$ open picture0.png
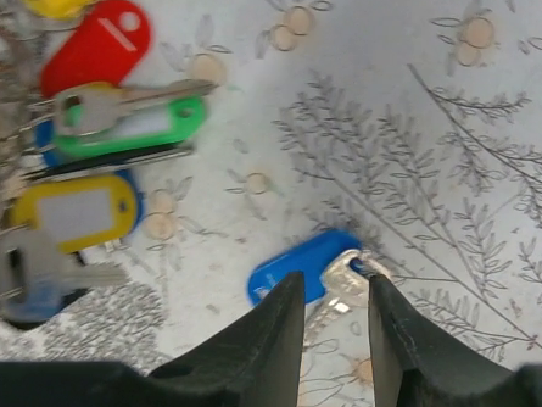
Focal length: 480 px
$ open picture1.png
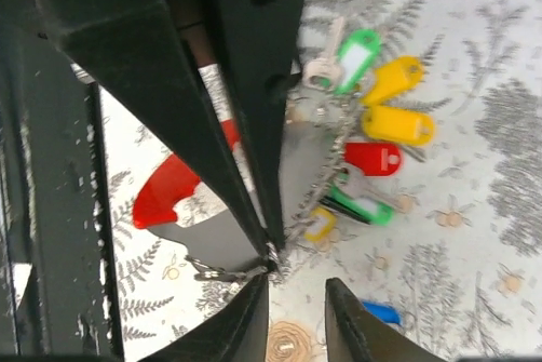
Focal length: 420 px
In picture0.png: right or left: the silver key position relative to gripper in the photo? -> left
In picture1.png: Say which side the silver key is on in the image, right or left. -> right
